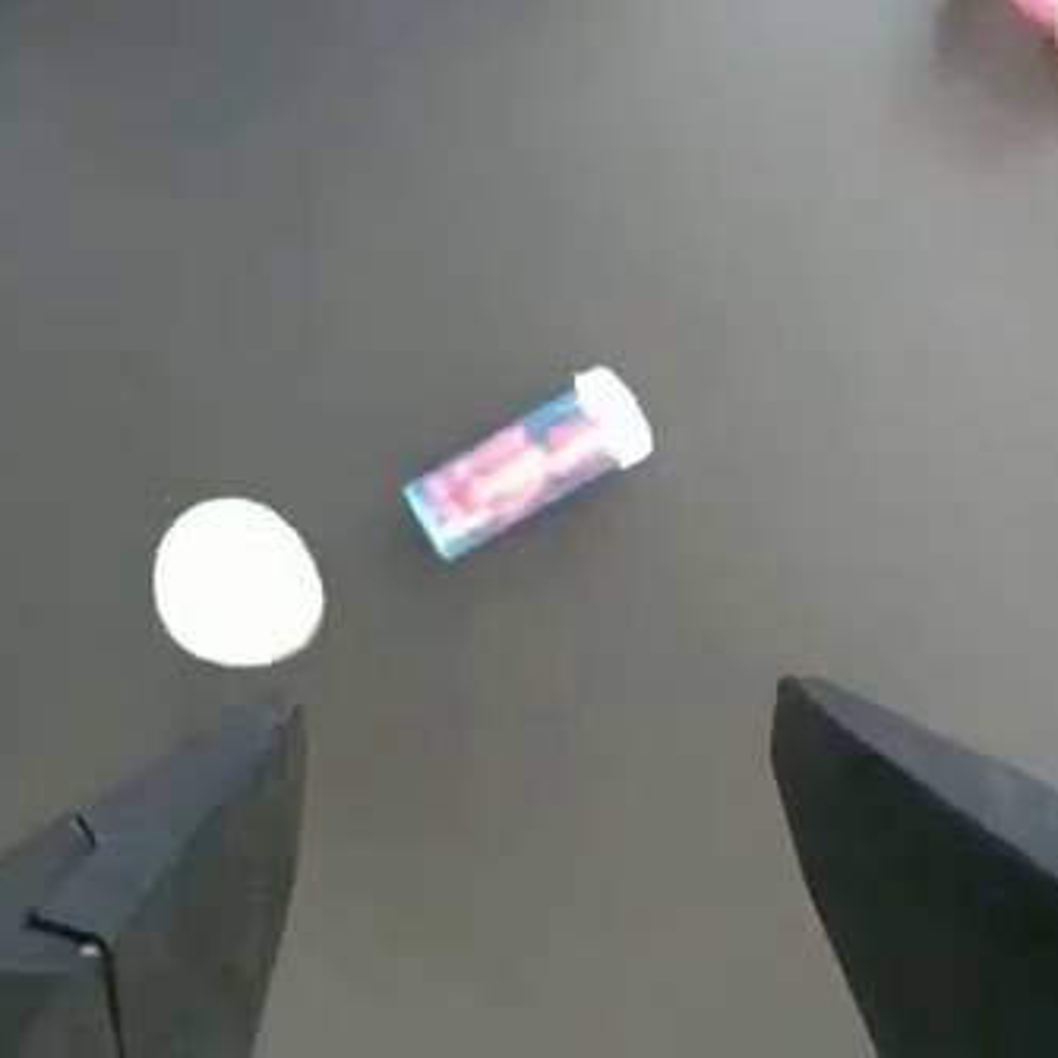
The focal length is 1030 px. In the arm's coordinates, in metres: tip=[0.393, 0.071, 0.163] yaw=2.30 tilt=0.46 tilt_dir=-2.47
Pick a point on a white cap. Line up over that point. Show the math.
White cap: pixel (611, 405)
Going straight down, the gripper lands at: (491, 694)
Offset right in the image: about 0.030 m
Offset up in the image: about 0.075 m
Image right, in the arm's axes = (cos(yaw), sin(yaw)) = (cos(2.30), sin(2.30)) = (-0.666, 0.746)
Image up, in the arm's axes = (-sin(yaw), cos(yaw)) = (-0.746, -0.666)
Move = offset right * image right + offset up * image up = 0.030 * (-0.666, 0.746) + 0.075 * (-0.746, -0.666) = (-0.076, -0.028) m
New position = tip + move = (0.393, 0.071) + (-0.076, -0.028) = (0.317, 0.043) m
Length of the move = sqrt((-0.076)^2 + (-0.028)^2) = 0.081 m
Lined up already (within 0.02 m)? 0.081 >= 0.02, so no
